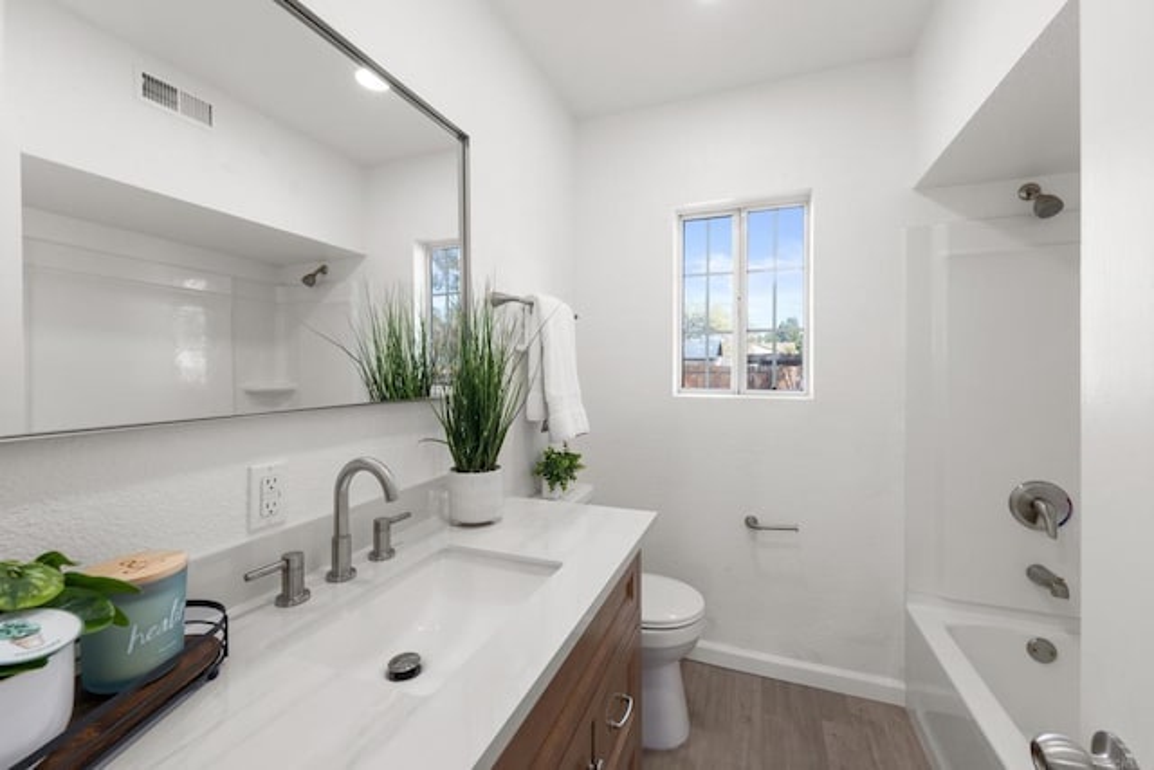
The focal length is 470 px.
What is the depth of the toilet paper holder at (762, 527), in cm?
206.0
